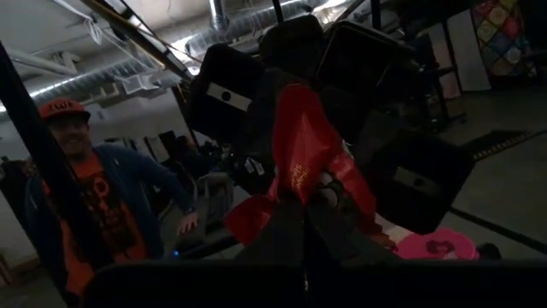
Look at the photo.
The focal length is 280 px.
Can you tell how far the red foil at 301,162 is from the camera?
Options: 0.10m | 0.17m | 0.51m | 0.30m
0.10m
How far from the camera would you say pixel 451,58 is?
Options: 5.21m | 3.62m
5.21m
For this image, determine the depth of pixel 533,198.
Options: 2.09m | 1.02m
2.09m
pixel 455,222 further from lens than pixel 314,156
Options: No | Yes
Yes
